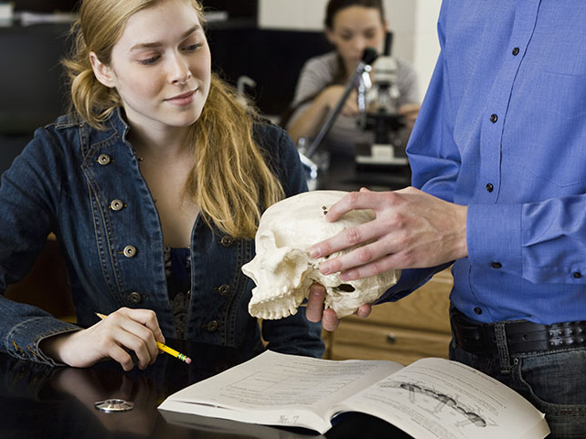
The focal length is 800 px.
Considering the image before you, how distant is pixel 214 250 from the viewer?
164cm

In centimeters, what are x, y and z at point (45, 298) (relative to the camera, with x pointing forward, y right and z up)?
(207, -64, -20)

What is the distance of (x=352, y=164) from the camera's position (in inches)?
135

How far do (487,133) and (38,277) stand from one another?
1.22 m

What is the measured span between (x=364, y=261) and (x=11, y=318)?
66cm

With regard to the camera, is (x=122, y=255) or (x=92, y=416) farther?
(x=122, y=255)

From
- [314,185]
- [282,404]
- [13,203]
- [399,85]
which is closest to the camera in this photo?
[282,404]

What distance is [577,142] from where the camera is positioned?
4.14 ft

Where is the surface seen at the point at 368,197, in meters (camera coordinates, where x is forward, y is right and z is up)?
(1.13, 0.11, 0.03)

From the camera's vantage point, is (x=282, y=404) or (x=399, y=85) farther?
(x=399, y=85)

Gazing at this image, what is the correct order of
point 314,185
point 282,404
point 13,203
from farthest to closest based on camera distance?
1. point 314,185
2. point 13,203
3. point 282,404

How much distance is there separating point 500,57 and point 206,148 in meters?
0.64

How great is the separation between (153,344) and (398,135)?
2.32m

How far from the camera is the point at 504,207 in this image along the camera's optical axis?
3.92 feet

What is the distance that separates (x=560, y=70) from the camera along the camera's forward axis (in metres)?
1.27

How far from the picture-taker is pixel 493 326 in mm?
1359

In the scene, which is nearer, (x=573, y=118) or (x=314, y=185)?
(x=573, y=118)

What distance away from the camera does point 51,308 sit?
2.10 metres

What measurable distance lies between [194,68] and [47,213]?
42 centimetres

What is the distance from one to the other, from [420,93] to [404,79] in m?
0.12

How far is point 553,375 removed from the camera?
50.7 inches

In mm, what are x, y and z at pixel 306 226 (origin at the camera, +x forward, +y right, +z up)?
(1270, 22, -12)

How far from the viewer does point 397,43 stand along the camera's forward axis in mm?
4078
